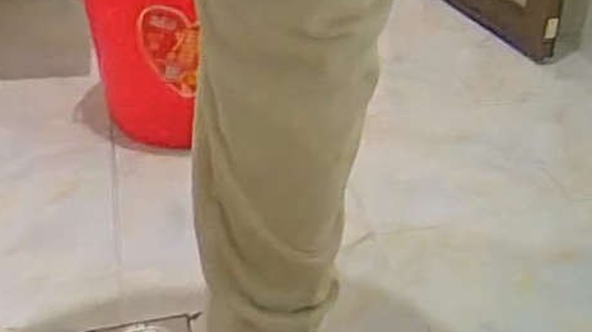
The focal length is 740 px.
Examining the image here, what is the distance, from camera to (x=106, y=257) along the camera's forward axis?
89.4cm

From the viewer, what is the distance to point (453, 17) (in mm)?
1509

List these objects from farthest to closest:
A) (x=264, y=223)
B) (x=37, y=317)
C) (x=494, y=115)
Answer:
(x=494, y=115) > (x=37, y=317) > (x=264, y=223)

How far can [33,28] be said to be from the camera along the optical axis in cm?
141.6

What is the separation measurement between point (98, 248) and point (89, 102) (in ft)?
1.041

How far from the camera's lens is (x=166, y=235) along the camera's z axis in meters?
0.897

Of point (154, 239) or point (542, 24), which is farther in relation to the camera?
point (542, 24)

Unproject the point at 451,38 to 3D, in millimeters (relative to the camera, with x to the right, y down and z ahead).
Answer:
(320, -262, 1484)

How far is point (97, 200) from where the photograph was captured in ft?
3.244

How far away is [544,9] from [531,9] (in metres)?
0.024

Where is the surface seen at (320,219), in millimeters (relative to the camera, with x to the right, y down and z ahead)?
(19, 41, 570)

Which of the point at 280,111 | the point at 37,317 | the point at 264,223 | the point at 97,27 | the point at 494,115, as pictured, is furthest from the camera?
the point at 494,115

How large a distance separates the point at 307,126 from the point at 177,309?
381mm

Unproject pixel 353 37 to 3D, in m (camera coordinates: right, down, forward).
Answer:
(0.034, -0.077, 0.437)

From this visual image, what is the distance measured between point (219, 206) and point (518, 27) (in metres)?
0.928

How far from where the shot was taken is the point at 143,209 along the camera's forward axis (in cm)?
95.0

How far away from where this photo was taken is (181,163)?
992mm

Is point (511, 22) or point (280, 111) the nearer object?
point (280, 111)

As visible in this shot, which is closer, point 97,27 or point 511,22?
point 97,27

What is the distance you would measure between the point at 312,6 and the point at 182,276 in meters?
0.494

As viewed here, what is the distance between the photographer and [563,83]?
1.306 meters

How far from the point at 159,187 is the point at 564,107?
2.345 ft

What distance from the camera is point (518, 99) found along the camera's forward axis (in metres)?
1.315
